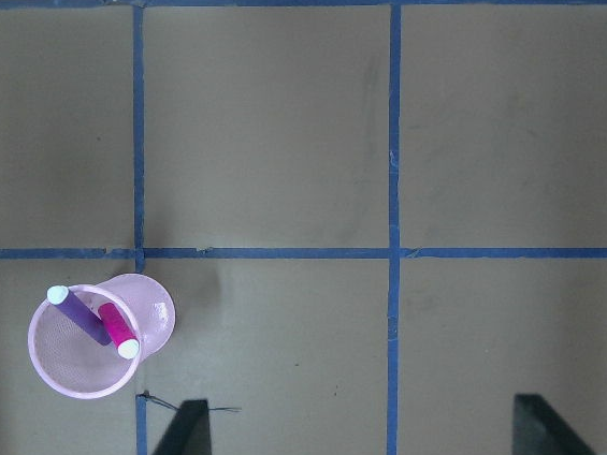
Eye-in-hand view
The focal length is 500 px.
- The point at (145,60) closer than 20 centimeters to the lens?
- nope
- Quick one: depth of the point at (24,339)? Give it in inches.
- I'd estimate 19.7 inches.
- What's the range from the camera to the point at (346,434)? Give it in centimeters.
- Depth: 48.9 centimeters.
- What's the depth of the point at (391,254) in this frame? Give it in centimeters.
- About 47.9 centimeters.
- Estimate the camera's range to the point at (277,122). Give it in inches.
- Approximately 18.8 inches.
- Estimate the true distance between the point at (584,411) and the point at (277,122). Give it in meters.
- It's about 0.411 meters.
